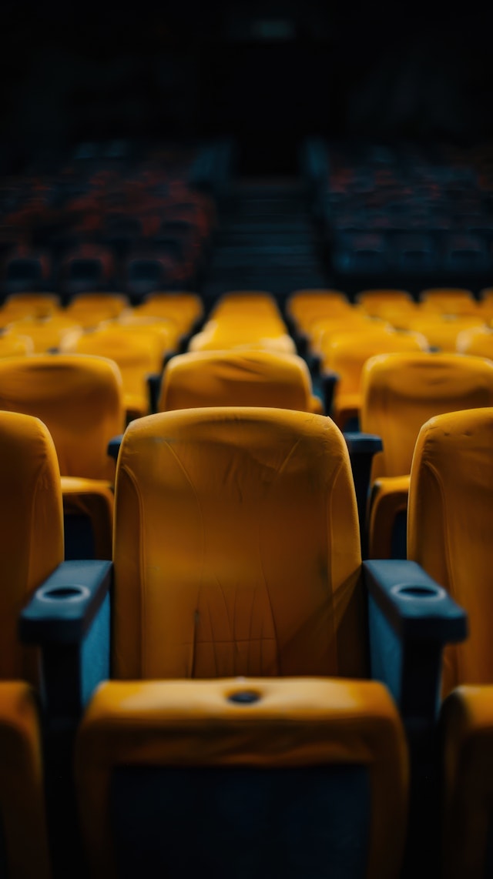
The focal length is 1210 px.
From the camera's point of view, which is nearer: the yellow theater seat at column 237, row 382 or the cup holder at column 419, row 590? The cup holder
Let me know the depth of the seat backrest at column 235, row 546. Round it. 238 centimeters
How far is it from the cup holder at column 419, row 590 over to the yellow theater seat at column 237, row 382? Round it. 163 centimeters
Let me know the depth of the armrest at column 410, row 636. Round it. 201 centimeters
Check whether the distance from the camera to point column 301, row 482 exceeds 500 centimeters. No
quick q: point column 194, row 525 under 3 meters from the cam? Yes
